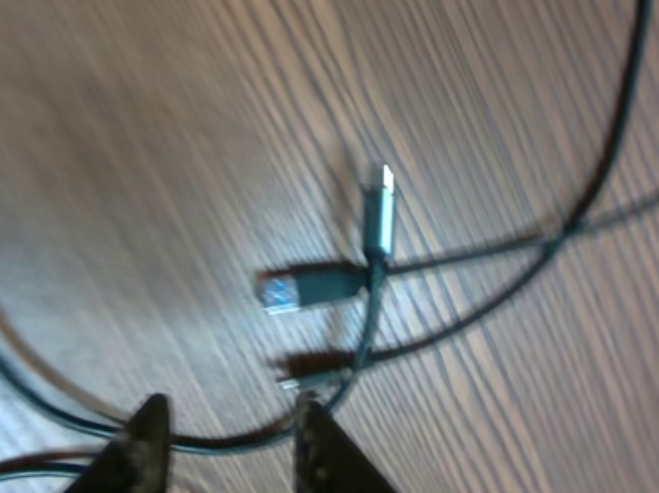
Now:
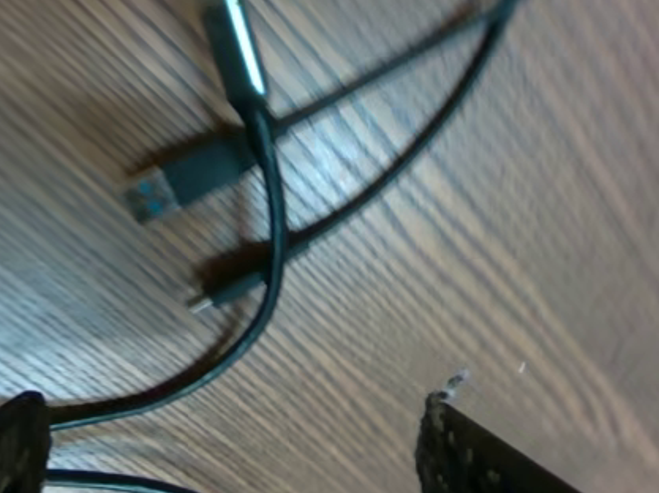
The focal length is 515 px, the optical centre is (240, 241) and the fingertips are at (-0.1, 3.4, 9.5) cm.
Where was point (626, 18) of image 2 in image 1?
[648, 273]
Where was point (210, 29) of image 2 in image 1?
[367, 202]
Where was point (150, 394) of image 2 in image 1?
[220, 442]
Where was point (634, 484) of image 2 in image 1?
out of view
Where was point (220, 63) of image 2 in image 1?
[366, 224]
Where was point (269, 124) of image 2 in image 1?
[383, 271]
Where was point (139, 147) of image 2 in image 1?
[282, 258]
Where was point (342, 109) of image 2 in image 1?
[427, 276]
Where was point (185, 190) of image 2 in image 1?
[306, 297]
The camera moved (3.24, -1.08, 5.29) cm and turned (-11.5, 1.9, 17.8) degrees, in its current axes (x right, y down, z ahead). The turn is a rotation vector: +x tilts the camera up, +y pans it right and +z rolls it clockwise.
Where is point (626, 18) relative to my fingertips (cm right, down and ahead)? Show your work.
In image 1: (648, 273)
Lens distortion: small
With the camera's turn undone = (648, 273) rotated by (11.5, -1.9, -17.8) degrees = (608, 46)
Shift in y = 46 − 18 = 28 px
Pixels from centre = 46 − 241 = -195 px
Depth = (focal length × move down − pixels from centre × move ahead) / shift = (515 × (-1.08) − (-195) × 5.29) / 28 = (-556.2 − (-1031.55)) / 28 = 475.35 / 28 = 17.0 cm
Right of the camera ≈ 13.0 cm
Down from the camera ≈ -7.4 cm
Offset = (right, down, depth) − fingertips = (13.0, -7.4, 17.0) − (-0.1, 3.4, 9.5) = (13.1, -10.8, 7.5) cm
Between the fingers? no
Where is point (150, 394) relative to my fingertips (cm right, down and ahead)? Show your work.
In image 1: (220, 442)
Lens distortion: small
With the camera's turn undone = (220, 442) rotated by (11.5, -1.9, -17.8) degrees = (248, 331)
Shift in x = 248 − 150 = 98 px
Pixels from centre = 248 − 240 = 8 px
Depth = (focal length × move right − pixels from centre × move ahead) / shift = (515 × 3.24 − 8 × 5.29) / 98 = (1668.6 − 42.32) / 98 = 1626.28 / 98 = 16.6 cm
Right of the camera = (x − centre x) × depth / focal length = (150 − 240) × 16.6 / 515 = -2.9 cm
Down from the camera = (y − centre y) × depth / focal length = (394 − 241) × 16.6 / 515 = 4.9 cm
Offset = (right, down, depth) − fingertips = (-2.9, 4.9, 16.6) − (-0.1, 3.4, 9.5) = (-2.8, 1.5, 7.1) cm
Between the fingers? no
